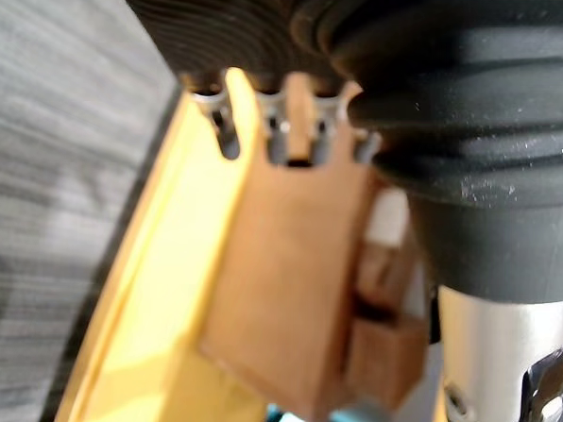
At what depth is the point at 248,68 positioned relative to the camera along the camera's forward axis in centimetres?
10.4

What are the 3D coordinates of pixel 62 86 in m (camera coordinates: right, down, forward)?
(-0.408, -0.233, 0.552)

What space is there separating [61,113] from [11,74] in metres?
0.087

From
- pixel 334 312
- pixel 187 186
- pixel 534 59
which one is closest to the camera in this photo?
pixel 534 59

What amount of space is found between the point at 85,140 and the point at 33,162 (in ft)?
0.318

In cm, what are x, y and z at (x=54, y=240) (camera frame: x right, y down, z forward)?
(-44.0, 5.7, 56.8)

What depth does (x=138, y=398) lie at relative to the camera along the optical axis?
20.00 inches

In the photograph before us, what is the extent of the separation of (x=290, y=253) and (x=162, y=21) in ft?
1.406

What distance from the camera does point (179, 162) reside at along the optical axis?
0.526 metres

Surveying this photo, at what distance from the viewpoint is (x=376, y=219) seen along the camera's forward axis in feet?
1.438

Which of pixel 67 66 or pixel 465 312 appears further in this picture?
pixel 67 66

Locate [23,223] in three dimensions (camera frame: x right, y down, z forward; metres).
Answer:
(-0.466, 0.022, 0.530)

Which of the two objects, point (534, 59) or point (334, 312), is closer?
point (534, 59)

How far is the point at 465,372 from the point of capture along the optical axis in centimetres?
6.8

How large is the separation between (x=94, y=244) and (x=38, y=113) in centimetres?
26.5

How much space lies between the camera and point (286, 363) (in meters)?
0.436

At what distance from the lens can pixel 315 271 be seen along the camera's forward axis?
17.76 inches

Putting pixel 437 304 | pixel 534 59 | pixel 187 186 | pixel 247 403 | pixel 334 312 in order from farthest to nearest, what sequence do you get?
pixel 247 403 → pixel 187 186 → pixel 334 312 → pixel 437 304 → pixel 534 59

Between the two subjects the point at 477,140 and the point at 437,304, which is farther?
the point at 437,304

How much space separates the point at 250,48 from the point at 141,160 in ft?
2.183

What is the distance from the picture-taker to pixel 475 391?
0.217 ft

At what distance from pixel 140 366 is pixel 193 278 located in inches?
6.67

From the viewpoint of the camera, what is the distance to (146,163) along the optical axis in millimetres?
687
